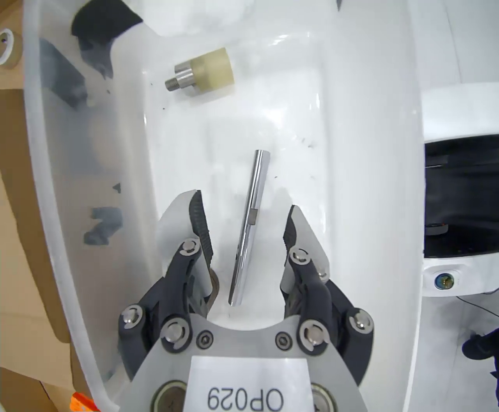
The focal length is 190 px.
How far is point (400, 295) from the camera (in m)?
0.171
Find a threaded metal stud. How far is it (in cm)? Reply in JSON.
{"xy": [203, 75], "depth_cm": 15.4}
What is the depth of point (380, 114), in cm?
15.5
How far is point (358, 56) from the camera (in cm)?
15.2
